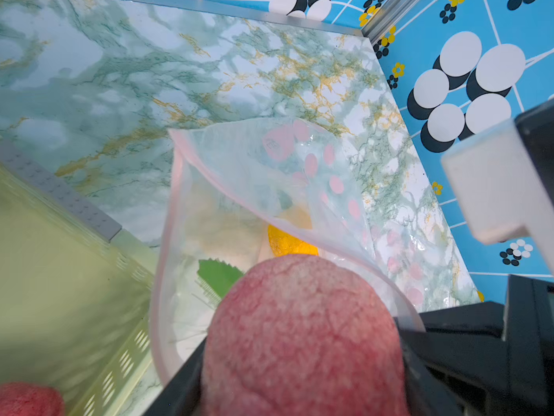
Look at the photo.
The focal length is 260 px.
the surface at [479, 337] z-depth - 4 inches
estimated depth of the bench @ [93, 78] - 11 inches
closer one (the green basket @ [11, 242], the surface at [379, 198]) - the green basket @ [11, 242]
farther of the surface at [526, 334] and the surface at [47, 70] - the surface at [47, 70]
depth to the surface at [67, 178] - 10 inches
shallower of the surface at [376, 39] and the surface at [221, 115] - the surface at [221, 115]
